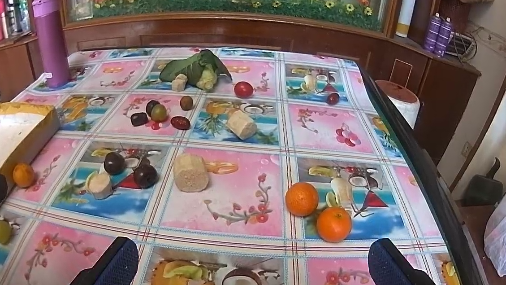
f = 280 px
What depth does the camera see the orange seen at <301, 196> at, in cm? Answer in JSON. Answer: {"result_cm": 27}
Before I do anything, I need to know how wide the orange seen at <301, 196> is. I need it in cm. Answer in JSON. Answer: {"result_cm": 3}
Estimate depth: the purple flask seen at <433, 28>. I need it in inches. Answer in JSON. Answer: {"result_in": 42}
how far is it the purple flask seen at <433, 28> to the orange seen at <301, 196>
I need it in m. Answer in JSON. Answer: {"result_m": 1.40}
